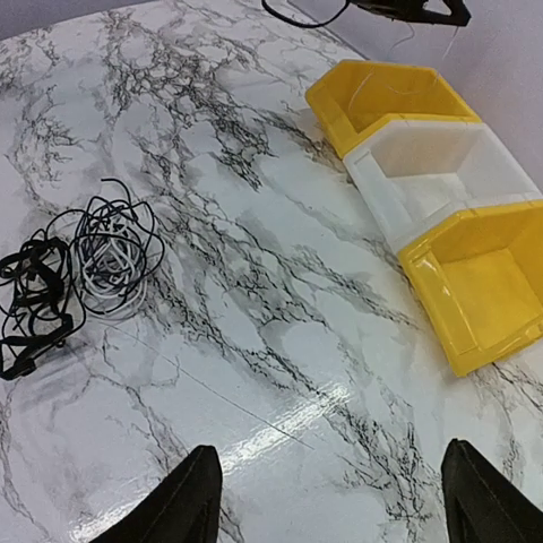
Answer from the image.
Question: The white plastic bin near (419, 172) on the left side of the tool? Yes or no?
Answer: no

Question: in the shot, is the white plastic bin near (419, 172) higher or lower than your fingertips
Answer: Higher.

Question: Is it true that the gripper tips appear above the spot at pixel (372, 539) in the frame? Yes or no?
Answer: Yes.

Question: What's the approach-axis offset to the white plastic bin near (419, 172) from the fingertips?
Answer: About 39 cm.

